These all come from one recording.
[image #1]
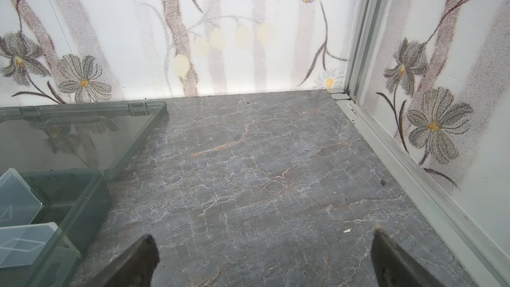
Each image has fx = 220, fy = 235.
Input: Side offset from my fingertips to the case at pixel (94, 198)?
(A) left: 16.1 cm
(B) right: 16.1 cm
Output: A
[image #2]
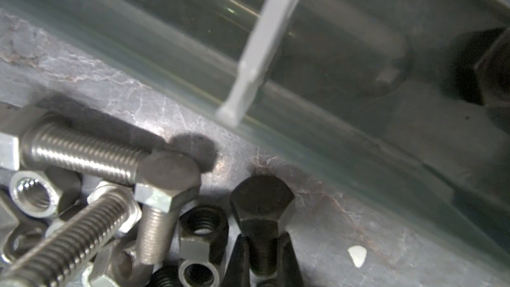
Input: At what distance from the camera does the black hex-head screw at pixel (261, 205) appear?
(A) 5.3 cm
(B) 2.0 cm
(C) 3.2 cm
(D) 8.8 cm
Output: D
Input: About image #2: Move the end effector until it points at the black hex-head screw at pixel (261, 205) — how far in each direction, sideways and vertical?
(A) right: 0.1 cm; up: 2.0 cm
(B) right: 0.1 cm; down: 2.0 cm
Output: A
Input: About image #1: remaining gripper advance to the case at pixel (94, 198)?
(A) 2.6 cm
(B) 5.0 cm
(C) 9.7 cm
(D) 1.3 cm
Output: C
